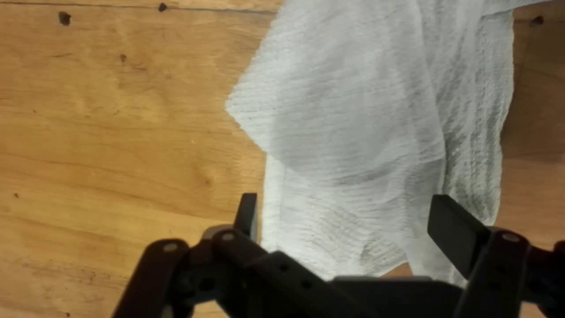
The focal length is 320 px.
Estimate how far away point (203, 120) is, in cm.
22.9
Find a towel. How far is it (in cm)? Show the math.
Position in the image: (371, 95)
Endpoints: (246, 132), (499, 142)
Size in pixels = sqrt((499 - 246)^2 + (142 - 132)^2) = 253 px
Real size: about 14.6 cm
Distance = focal length * real size / size in pixels = 320 * 14.6 / 253 = 18.5 cm
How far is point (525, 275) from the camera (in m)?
0.091
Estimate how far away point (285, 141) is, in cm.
19.1
